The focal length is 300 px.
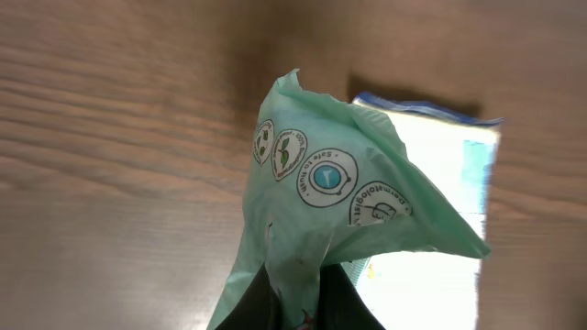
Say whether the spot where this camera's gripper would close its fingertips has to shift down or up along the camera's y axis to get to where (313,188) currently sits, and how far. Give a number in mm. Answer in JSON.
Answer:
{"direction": "up", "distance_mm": 28}

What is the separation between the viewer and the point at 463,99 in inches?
10.80

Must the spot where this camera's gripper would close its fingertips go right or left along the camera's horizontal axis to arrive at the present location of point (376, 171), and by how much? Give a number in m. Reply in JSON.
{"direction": "right", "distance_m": 0.023}

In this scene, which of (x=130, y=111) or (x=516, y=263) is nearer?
(x=130, y=111)

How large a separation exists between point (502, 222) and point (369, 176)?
0.936 ft

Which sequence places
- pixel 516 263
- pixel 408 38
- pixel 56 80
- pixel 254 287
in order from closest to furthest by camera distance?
pixel 254 287 < pixel 56 80 < pixel 408 38 < pixel 516 263

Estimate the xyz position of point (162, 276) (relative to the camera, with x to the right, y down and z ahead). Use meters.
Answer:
(-0.102, 0.085, 0.227)

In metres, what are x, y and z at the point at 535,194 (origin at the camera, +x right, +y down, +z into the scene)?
(0.242, 0.029, 0.298)

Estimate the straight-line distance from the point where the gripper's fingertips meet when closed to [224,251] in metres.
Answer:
0.155

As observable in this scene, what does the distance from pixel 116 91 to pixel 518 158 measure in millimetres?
361

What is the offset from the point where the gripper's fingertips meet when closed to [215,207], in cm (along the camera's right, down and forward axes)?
(-6.2, -0.1, 13.7)

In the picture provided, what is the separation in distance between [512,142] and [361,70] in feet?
0.558

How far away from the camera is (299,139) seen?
3.47 inches

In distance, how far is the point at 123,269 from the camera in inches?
8.69

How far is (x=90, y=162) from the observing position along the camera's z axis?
8.36 inches

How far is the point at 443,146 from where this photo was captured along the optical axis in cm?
22.6

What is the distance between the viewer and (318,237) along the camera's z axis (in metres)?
0.075

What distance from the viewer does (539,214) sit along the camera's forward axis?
0.984 ft

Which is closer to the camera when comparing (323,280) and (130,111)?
(323,280)

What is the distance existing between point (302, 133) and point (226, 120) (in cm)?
15.4

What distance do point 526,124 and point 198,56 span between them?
31.2 centimetres

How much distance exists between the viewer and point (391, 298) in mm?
229

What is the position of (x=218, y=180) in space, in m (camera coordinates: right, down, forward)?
(-0.060, 0.011, 0.232)

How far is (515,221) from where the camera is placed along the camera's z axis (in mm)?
294

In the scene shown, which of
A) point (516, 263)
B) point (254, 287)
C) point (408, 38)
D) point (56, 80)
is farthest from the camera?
point (516, 263)

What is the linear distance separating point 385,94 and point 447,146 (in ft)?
0.221

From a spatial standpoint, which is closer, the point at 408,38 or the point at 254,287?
the point at 254,287
